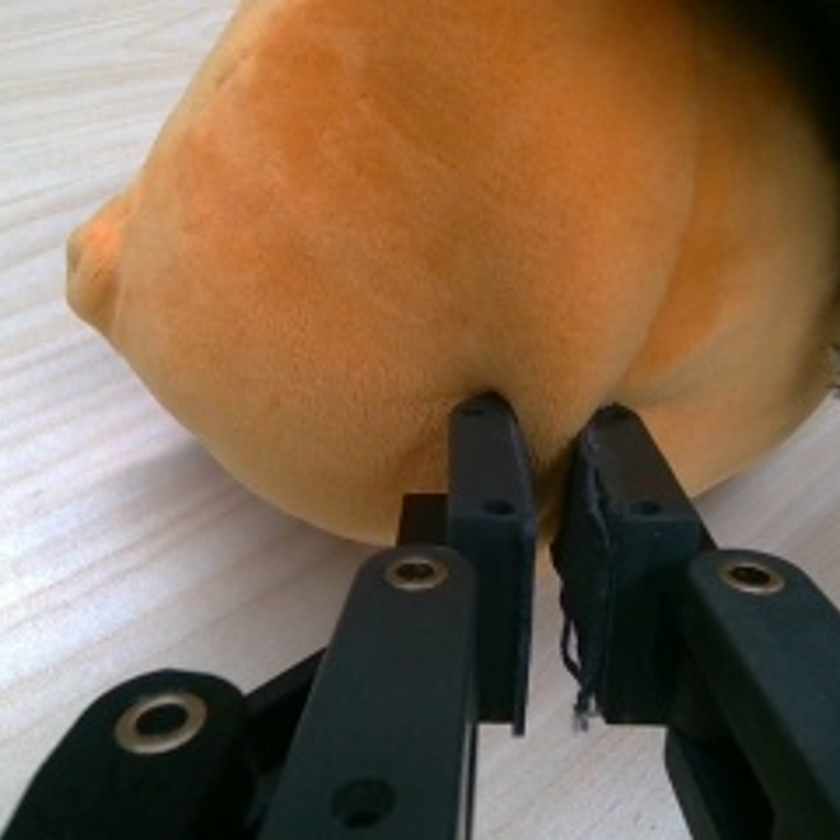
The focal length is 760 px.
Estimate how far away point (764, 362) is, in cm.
12.3
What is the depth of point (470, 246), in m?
0.110
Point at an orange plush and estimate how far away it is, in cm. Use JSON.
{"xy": [481, 197], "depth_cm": 10.7}
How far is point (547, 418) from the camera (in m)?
0.099
